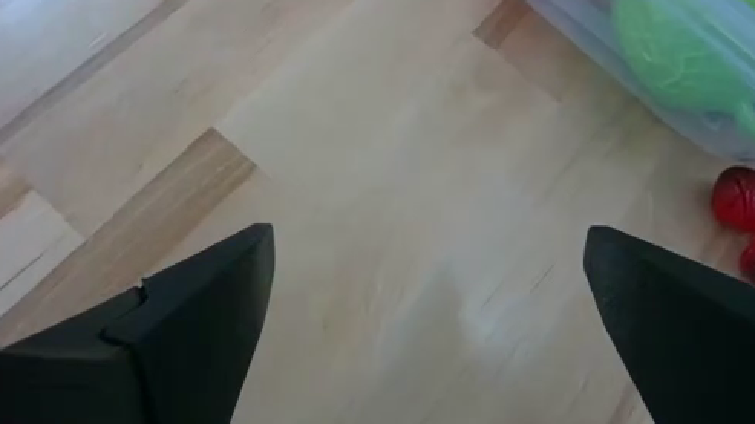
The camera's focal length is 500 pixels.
Robot, how far are your fingertips from the lime-green round fruit (millimetres)? Number only.
=> 117
